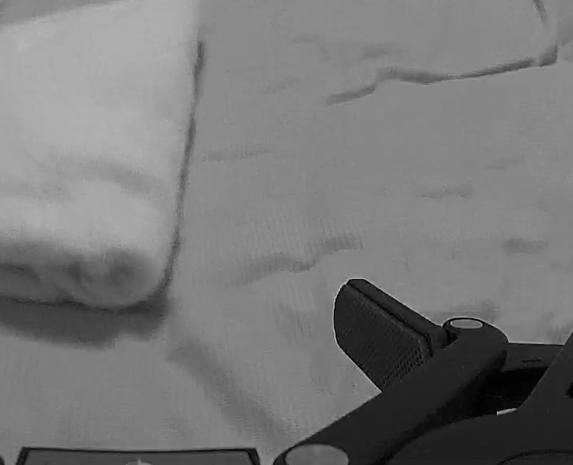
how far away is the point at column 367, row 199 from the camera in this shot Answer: 38.5 cm.
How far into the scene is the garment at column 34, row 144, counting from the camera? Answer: 31.2 cm.
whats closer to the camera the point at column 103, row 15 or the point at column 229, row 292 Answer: The point at column 229, row 292.
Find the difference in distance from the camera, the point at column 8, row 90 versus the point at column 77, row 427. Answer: 9.4 cm.
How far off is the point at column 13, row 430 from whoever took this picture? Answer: 25.5 cm.
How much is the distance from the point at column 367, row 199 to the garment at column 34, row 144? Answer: 20.8 cm.
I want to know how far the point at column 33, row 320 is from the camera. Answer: 29.9 cm.
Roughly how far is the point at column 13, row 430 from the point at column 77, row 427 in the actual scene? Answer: 3.2 cm.
